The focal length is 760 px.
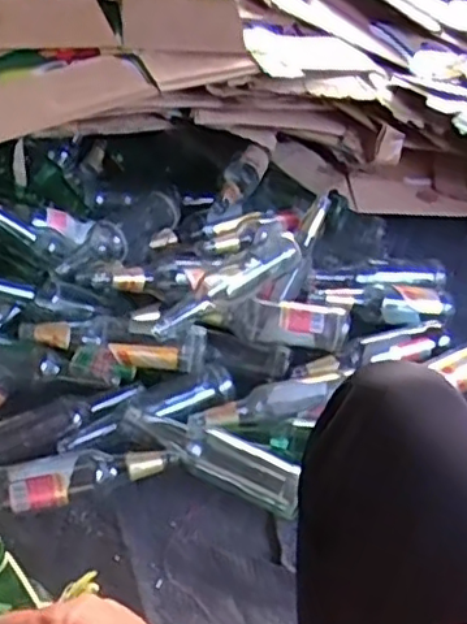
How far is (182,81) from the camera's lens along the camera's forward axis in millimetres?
1158

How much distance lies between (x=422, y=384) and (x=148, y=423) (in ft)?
1.710

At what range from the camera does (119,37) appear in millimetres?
1204

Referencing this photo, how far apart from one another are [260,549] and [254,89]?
70.5 cm

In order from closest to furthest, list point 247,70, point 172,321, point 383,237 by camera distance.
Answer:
point 172,321 → point 247,70 → point 383,237

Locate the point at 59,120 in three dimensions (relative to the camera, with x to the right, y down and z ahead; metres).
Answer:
(-0.262, -0.289, 1.149)

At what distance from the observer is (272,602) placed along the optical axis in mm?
899

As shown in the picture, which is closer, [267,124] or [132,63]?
[132,63]

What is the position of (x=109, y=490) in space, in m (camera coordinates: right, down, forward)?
(-0.161, 0.233, 0.990)

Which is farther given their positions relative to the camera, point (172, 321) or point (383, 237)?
point (383, 237)

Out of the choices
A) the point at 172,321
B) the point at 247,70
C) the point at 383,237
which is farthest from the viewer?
the point at 383,237

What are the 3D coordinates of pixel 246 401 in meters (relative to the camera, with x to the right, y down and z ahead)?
(0.019, 0.127, 1.083)

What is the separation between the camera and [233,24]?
1.239 m

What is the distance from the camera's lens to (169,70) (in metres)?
1.161

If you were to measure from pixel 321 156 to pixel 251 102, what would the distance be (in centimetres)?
17.6

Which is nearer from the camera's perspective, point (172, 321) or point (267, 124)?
point (172, 321)

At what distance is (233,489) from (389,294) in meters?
0.409

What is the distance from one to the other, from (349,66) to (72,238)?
59.6cm

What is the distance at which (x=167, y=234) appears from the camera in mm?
1222

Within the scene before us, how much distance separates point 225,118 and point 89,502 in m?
0.677

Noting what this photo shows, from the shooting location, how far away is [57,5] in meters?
1.169

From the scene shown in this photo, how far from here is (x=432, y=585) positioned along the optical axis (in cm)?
49.7

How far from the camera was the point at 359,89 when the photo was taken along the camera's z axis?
131.8 centimetres
